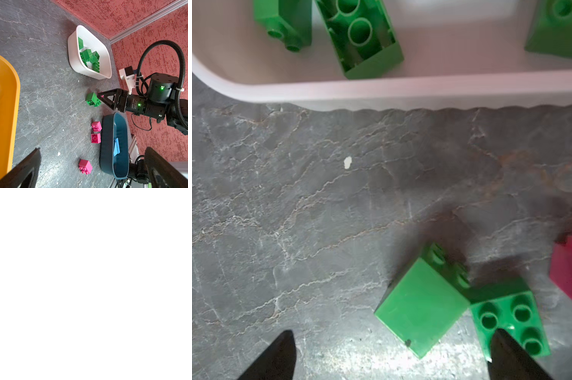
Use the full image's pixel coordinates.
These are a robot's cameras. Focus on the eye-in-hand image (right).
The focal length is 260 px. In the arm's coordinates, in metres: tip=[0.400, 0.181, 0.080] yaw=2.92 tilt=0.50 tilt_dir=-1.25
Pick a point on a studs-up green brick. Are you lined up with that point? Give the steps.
Studs-up green brick: pixel (509, 315)
Spot straight below the gripper: (405, 304)
Gap right in the picture ≈ 0.051 m
Gap up in the picture ≈ -0.006 m
Picture right, in the arm's axes = (cos(yaw), sin(yaw)) = (cos(2.92), sin(2.92)) = (-0.976, 0.220)
Picture up, in the arm's axes = (-sin(yaw), cos(yaw)) = (-0.220, -0.976)
Move = gap right · picture right + gap up · picture up = 0.051 · (-0.976, 0.220) + (-0.006) · (-0.220, -0.976) = (-0.048, 0.017) m
New position = tip + move = (0.400, 0.181) + (-0.048, 0.017) = (0.352, 0.198) m
Length of the move = √((-0.048)² + 0.017²) = 0.051 m
Lined up (within 0.02 m)? 0.051 ≥ 0.02, so no
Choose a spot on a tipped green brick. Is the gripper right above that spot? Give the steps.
Tipped green brick: pixel (422, 301)
Spot straight below the gripper: (405, 304)
Gap right in the picture ≈ 0.008 m
Gap up in the picture ≈ 0.002 m
Picture right, in the arm's axes = (cos(yaw), sin(yaw)) = (cos(2.92), sin(2.92)) = (-0.976, 0.220)
Picture up, in the arm's axes = (-sin(yaw), cos(yaw)) = (-0.220, -0.976)
Move = gap right · picture right + gap up · picture up = 0.008 · (-0.976, 0.220) + 0.002 · (-0.220, -0.976) = (-0.008, 0.000) m
New position = tip + move = (0.400, 0.181) + (-0.008, 0.000) = (0.392, 0.181) m
Length of the move = √((-0.008)² + 0.000²) = 0.008 m
Lined up (within 0.02 m)? 0.008 < 0.02, so yes
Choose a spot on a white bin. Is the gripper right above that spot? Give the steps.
White bin: pixel (423, 91)
Spot straight below the gripper: (405, 304)
Gap right in the picture ≈ 0.014 m
Gap up in the picture ≈ 0.084 m
Picture right, in the arm's axes = (cos(yaw), sin(yaw)) = (cos(2.92), sin(2.92)) = (-0.976, 0.220)
Picture up, in the arm's axes = (-sin(yaw), cos(yaw)) = (-0.220, -0.976)
Move = gap right · picture right + gap up · picture up = 0.014 · (-0.976, 0.220) + 0.084 · (-0.220, -0.976) = (-0.032, -0.079) m
New position = tip + move = (0.400, 0.181) + (-0.032, -0.079) = (0.368, 0.102) m
Length of the move = √((-0.032)² + (-0.079)²) = 0.085 m
Lined up (within 0.02 m)? 0.085 ≥ 0.02, so no
